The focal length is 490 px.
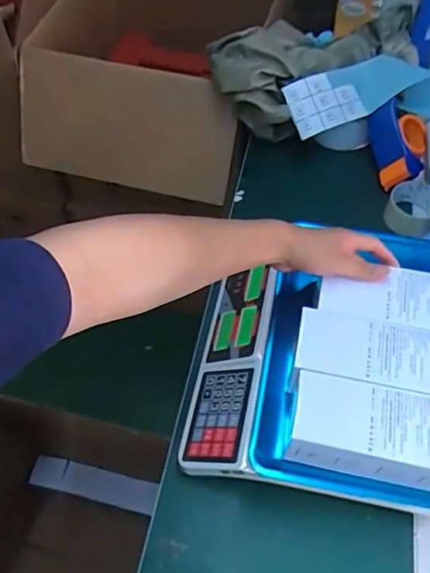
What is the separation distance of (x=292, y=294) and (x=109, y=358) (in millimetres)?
609

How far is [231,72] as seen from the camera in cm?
86.9

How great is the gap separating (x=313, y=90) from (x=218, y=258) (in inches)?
22.04

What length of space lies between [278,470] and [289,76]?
0.673 meters

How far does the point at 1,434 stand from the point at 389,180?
1.010 metres

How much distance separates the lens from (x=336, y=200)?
101.8cm

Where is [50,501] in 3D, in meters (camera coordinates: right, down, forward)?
(-0.413, 0.541, 1.211)

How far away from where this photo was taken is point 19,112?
1.129m

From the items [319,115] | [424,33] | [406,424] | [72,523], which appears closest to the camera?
[406,424]

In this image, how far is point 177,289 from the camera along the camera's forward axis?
1.418 feet

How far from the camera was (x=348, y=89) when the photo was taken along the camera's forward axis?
2.916 ft

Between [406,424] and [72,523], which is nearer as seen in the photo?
[406,424]

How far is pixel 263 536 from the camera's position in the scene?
53.9 cm

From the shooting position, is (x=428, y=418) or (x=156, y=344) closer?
(x=428, y=418)

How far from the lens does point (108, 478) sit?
45.60 inches

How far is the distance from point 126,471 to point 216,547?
0.685m

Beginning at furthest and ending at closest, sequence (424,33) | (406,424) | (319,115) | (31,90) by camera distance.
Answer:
1. (31,90)
2. (424,33)
3. (319,115)
4. (406,424)

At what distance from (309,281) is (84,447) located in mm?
809

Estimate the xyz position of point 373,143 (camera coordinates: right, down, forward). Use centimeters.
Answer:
(29.5, -26.5, 92.6)

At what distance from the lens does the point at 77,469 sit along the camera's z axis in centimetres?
116.9

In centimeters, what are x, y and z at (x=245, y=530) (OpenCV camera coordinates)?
(3.5, 27.7, 54.2)

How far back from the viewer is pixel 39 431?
3.814 ft

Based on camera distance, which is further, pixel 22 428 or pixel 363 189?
pixel 22 428
